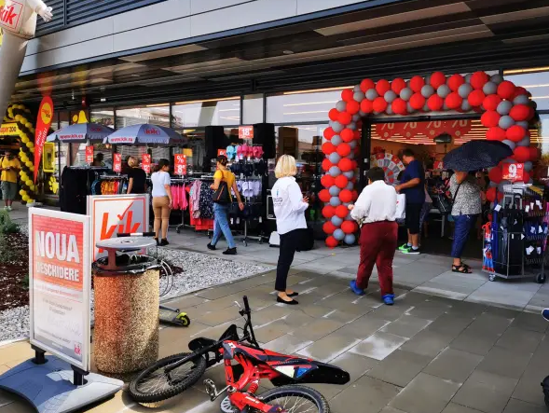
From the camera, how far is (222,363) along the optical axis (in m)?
4.06

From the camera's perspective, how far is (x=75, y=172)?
34.1 ft

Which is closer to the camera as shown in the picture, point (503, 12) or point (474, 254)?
point (503, 12)

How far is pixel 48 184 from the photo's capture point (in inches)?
694

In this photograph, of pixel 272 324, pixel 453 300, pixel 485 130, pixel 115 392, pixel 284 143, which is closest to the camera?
pixel 115 392

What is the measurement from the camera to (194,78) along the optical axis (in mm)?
12077

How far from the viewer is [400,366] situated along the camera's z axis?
13.1ft

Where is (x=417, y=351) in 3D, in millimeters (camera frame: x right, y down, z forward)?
(1337, 1354, 4319)

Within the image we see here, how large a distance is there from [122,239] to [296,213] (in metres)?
2.27

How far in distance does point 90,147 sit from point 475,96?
10.7m

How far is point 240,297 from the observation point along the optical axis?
5978mm

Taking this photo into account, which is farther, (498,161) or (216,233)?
(216,233)

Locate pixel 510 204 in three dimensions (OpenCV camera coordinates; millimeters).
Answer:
(3455, -28, 6713)

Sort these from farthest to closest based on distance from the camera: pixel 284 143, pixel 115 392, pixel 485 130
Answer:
pixel 284 143 > pixel 485 130 > pixel 115 392

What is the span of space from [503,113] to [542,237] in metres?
1.98

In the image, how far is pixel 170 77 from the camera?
12.0 metres

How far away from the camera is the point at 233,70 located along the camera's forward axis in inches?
427

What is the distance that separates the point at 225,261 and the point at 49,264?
4.64 meters

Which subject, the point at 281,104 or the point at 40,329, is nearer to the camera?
the point at 40,329

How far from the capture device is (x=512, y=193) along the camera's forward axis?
670 cm

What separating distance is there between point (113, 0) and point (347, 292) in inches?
300

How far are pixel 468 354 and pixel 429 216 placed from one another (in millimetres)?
7191

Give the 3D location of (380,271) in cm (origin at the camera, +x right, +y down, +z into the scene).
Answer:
(132, 81, 572)
